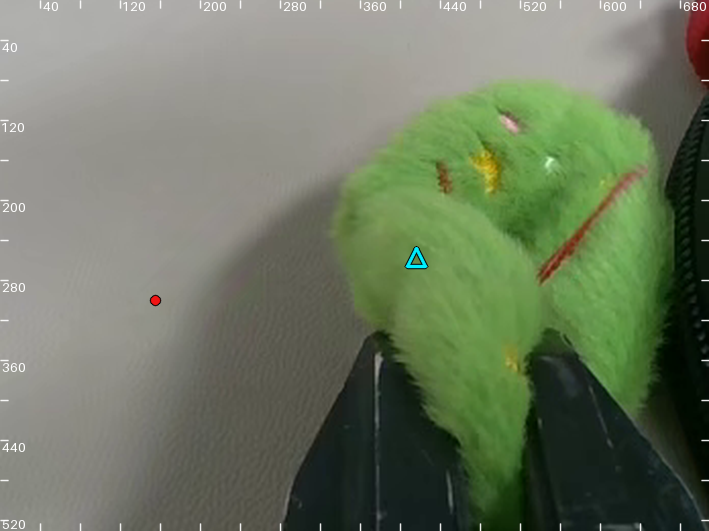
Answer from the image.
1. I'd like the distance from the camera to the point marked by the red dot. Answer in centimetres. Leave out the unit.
12.4
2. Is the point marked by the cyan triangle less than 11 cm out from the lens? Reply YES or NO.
YES.
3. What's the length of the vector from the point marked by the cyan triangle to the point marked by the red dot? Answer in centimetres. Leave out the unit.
5.6
